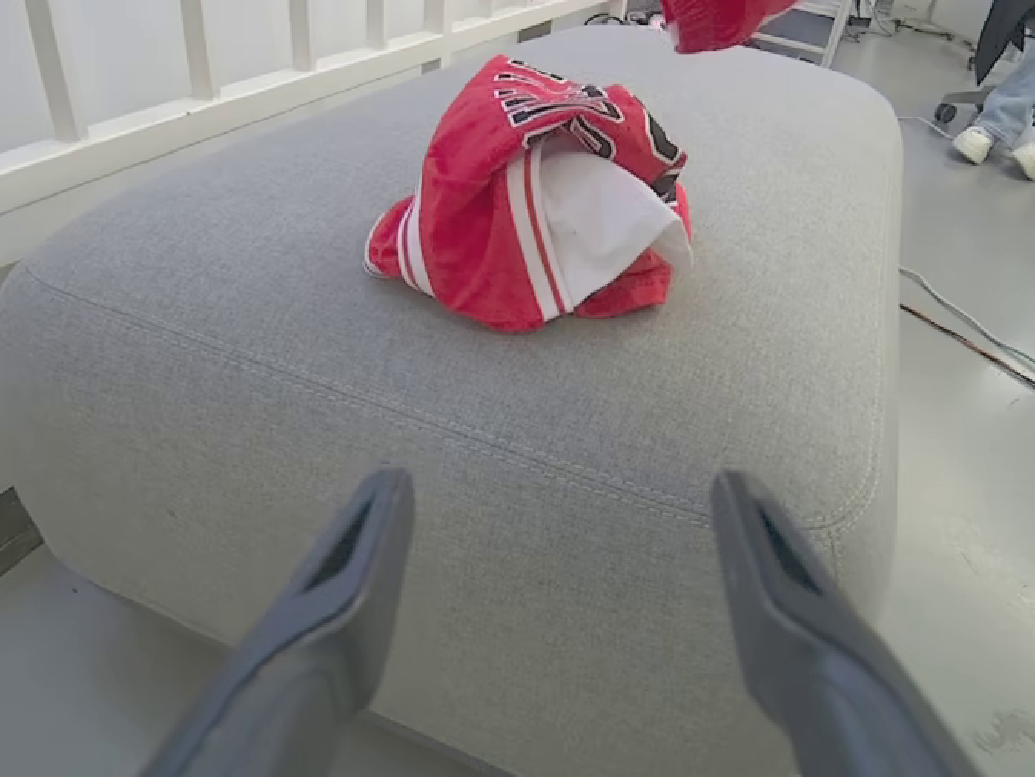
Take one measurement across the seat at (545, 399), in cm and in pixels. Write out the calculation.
Physical span ≈ 50.3 cm
Edges: (18, 264), (897, 490)
Span in the image = sqrt((897 - 18)^2 + (490 - 264)^2) = 908 px
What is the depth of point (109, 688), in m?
0.560
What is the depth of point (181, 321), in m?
0.390
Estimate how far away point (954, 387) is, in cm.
109.4
